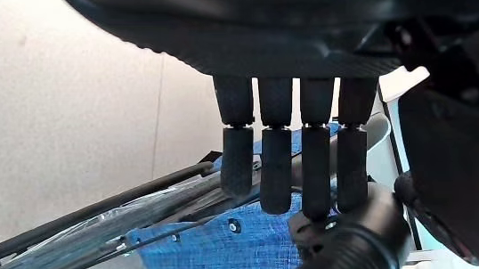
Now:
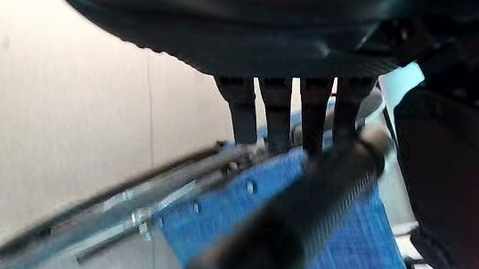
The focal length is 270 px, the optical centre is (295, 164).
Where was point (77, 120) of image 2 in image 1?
[83, 121]
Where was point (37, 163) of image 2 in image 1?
[37, 161]
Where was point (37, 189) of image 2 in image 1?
[33, 187]
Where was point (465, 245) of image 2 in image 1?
on the gripper
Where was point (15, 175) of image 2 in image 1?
[13, 172]
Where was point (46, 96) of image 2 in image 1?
[55, 95]
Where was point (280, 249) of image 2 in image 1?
moved
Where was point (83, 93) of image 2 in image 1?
[92, 94]
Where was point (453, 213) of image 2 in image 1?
on the gripper
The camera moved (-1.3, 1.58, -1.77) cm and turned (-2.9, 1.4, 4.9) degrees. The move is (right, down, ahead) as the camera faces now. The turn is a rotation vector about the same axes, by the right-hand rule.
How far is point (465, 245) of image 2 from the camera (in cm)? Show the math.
In image 1: it moves with the camera, so can't triangulate
Depth by eye ≈ 7.7 cm
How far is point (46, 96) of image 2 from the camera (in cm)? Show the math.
In image 1: (55, 95)
Lens distortion: small
Without the rotation = (55, 95) rotated by (2.9, -1.4, -4.9) degrees = (34, 100)
Parallax in x = 34 − 46 = -12 px
Pixels from centre = 34 − 295 = -261 px
Depth = (focal length × move right − pixels from centre × move ahead) / parallax = (270 × (-1.3) − (-261) × (-1.77)) / (-12) = (-351 − 461.97) / (-12) = -812.97 / (-12) = 67.7 cm
